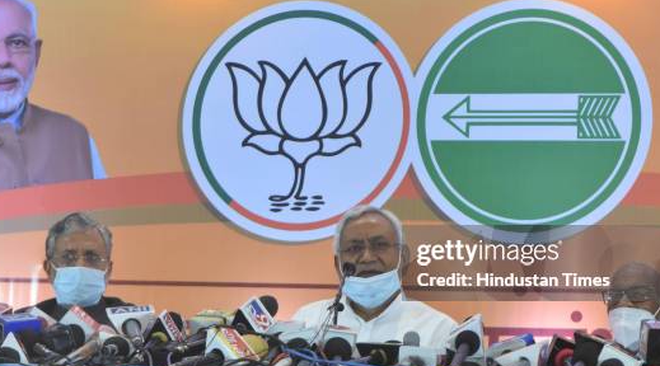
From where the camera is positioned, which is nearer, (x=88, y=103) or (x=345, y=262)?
(x=345, y=262)

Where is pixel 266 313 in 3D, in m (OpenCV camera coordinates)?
(-0.21, 0.43, 5.88)

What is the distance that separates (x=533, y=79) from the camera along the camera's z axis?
8.76 meters

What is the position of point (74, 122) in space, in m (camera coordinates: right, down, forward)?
(-1.39, -0.33, 9.59)

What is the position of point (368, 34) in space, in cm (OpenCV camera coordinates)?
(20, -76, 905)

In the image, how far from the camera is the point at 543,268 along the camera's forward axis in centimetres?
855

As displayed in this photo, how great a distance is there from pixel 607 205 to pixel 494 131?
2.19ft

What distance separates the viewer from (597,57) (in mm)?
8713

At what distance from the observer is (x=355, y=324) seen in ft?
25.4

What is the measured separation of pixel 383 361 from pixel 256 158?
4613 mm

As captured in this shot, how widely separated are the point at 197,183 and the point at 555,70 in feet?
6.37

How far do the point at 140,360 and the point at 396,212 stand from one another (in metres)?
4.12

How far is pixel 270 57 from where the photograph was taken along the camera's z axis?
9.20m

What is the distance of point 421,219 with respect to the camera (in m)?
8.79

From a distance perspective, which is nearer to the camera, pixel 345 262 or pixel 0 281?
pixel 345 262

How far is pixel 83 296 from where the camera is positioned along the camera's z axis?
7936 mm

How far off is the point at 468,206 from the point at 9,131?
2.71 m

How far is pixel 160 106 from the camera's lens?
9323 millimetres

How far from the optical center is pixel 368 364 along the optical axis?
445 centimetres

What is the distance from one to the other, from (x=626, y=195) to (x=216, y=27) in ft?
7.72
